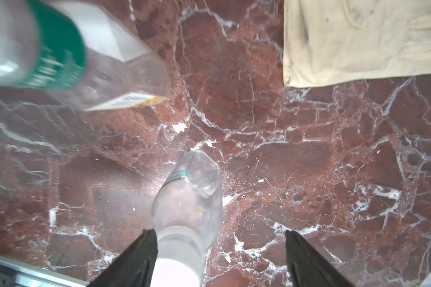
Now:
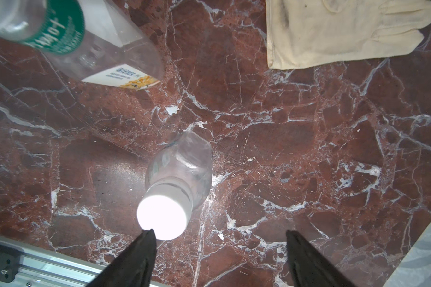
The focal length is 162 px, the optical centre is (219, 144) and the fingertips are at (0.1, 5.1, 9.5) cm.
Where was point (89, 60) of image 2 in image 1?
[93, 90]
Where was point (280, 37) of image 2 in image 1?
[298, 52]
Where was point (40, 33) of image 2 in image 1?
[31, 74]
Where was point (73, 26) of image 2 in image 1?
[73, 61]
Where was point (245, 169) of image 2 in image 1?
[255, 190]
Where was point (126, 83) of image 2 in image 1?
[132, 105]
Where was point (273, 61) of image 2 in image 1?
[290, 78]
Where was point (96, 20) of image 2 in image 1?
[98, 38]
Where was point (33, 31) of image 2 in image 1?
[23, 73]
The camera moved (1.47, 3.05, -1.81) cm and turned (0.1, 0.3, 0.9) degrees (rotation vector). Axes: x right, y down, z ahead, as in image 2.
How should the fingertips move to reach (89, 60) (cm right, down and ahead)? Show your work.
Same point in image 1: (93, 90)
Lens distortion: small
Without the rotation = (93, 90) rotated by (-0.1, -0.3, -0.9) degrees = (91, 92)
Shift in y = 92 - 60 = 32 px
Pixels from centre = 92 - 144 = -52 px
Depth = (focal length × move down - pixels from centre × move ahead) / shift = (162 × 3.05 - (-52) × (-1.81)) / 32 = (494.1 - 94.12) / 32 = 399.98 / 32 = 12.5 cm
Right of the camera ≈ -10.0 cm
Down from the camera ≈ -6.1 cm
From the fingertips = (right, down, depth) - fingertips = (-10.0, -6.1, 12.5) - (0.1, 5.1, 9.5) = (-10.1, -11.2, 3.0) cm
Would closing now pinch that exact spot? no
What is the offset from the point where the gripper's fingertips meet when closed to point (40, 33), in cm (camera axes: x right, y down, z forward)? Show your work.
Same point in image 1: (31, 74)
Lens distortion: small
Without the rotation = (31, 74) rotated by (-0.1, -0.3, -0.9) degrees = (28, 77)
Shift in y = 77 - 33 = 44 px
Pixels from centre = 77 - 144 = -67 px
Depth = (focal length × move down - pixels from centre × move ahead) / shift = (162 × 3.05 - (-67) × (-1.81)) / 44 = (494.1 - 121.27) / 44 = 372.83 / 44 = 8.5 cm
Right of the camera ≈ -9.4 cm
Down from the camera ≈ -5.5 cm
From the fingertips = (right, down, depth) - fingertips = (-9.4, -5.5, 8.5) - (0.1, 5.1, 9.5) = (-9.5, -10.6, -1.0) cm
Would closing now pinch that exact spot? no
